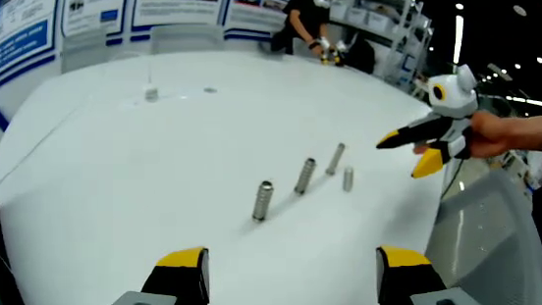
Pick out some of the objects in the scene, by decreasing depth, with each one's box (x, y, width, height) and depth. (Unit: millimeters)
1. white storage bin: [330, 0, 21, 21]; 2280 mm
2. white storage bin: [347, 7, 21, 20]; 2195 mm
3. white storage bin: [367, 12, 24, 23]; 2029 mm
4. gray mesh chair: [151, 24, 74, 30]; 814 mm
5. small metal object: [326, 143, 20, 33]; 342 mm
6. small metal object: [343, 167, 10, 25]; 329 mm
7. small metal object: [295, 158, 21, 37]; 265 mm
8. small metal object: [252, 180, 22, 43]; 207 mm

